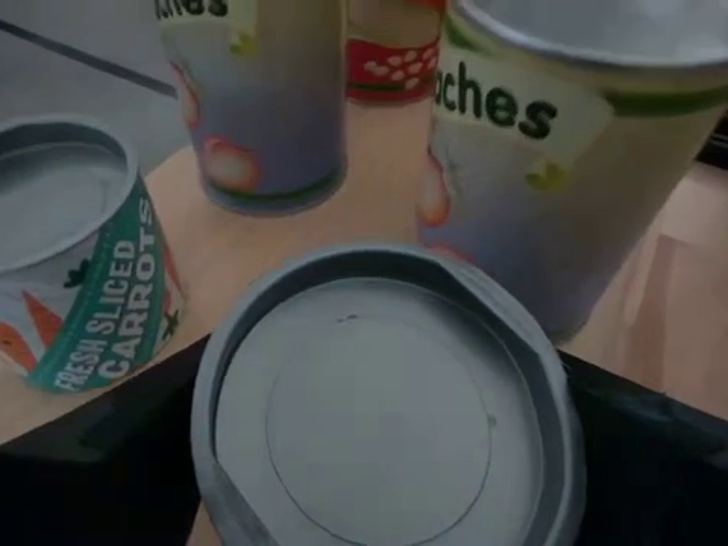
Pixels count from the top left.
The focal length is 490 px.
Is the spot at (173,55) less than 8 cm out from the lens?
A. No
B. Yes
A. No
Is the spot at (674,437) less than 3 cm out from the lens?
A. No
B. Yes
A. No
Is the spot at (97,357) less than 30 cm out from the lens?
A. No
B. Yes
B. Yes
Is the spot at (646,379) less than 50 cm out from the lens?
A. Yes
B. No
A. Yes
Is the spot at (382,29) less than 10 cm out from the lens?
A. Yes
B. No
B. No
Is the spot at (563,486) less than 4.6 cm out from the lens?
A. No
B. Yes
A. No
